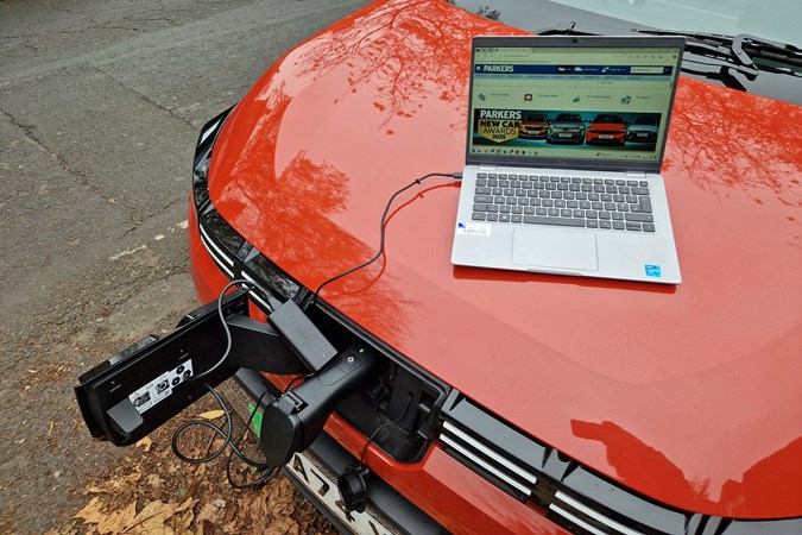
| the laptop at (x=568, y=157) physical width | 35 centimetres |
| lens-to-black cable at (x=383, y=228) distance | 116 centimetres |
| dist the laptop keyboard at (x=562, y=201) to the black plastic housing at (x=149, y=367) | 62 centimetres |
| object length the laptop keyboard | 26 centimetres |
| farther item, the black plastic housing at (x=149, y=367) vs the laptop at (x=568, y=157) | the laptop |
